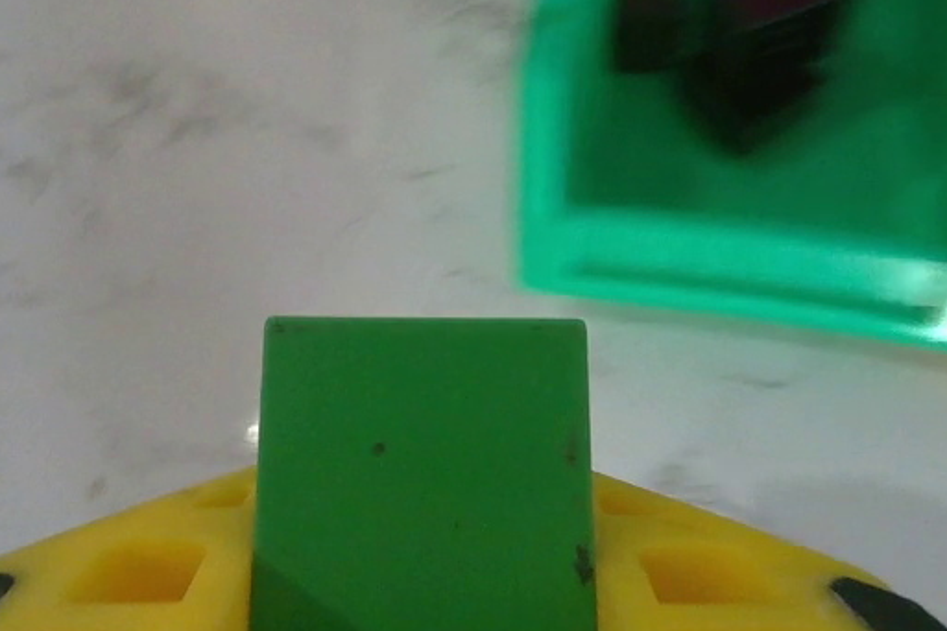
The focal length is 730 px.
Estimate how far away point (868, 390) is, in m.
0.20
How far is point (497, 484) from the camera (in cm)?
6.7
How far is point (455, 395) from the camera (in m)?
0.07
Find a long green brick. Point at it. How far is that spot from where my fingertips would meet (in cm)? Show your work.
Where the fingertips would meet: at (425, 507), depth ≈ 9.3 cm
Long green brick: at (427, 506), depth ≈ 6.6 cm
Ahead = object depth − fingertip depth = 6.6 − 9.3 = -2.7 cm
Right of the fingertips ≈ 0.0 cm
Down from the fingertips ≈ -1.0 cm
Total distance = √(ahead² + right² + down²) = √((-2.7)² + 0.0² + (-1.0)²) = 2.9 cm
